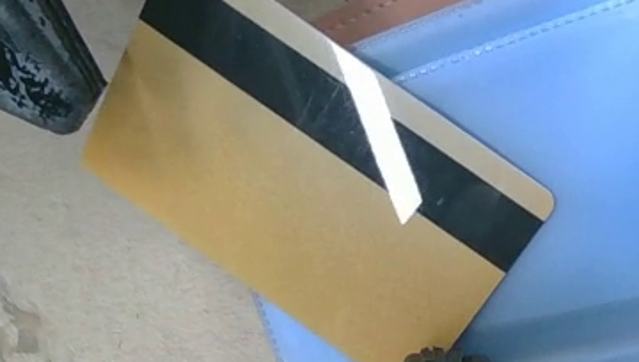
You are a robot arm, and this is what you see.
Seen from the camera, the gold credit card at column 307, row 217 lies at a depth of 6 inches.
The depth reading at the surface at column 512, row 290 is 6 inches.
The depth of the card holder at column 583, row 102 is 5 inches.
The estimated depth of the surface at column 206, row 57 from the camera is 6 inches.
